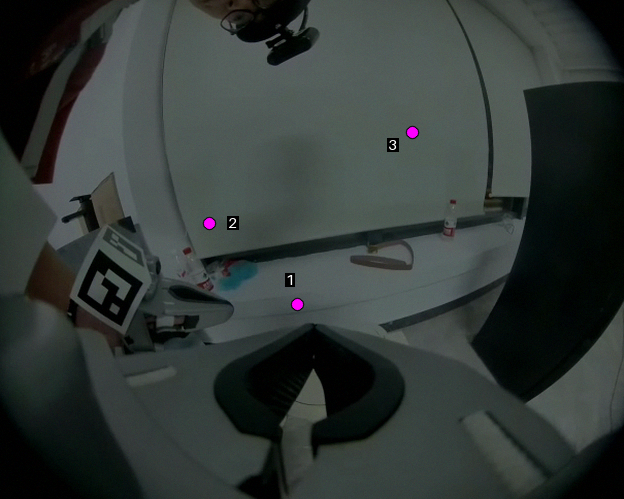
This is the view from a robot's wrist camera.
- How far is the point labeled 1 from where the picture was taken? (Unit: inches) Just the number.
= 22.4
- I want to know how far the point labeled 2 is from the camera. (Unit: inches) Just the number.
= 24.6
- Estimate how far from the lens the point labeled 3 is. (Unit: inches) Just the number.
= 19.8
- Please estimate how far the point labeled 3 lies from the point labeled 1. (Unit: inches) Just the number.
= 33.8
